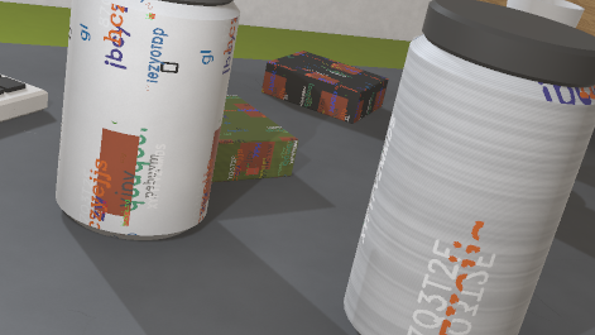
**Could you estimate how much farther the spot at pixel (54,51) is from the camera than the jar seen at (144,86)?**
29.4 cm

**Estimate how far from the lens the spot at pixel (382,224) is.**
32.4 cm

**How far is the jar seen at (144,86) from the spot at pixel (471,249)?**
16.3 cm

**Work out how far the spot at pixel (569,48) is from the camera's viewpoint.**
27.6 cm

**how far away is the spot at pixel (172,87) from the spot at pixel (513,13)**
15.6 cm

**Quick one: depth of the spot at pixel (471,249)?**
30.2 cm

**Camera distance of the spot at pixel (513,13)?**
32.8 cm

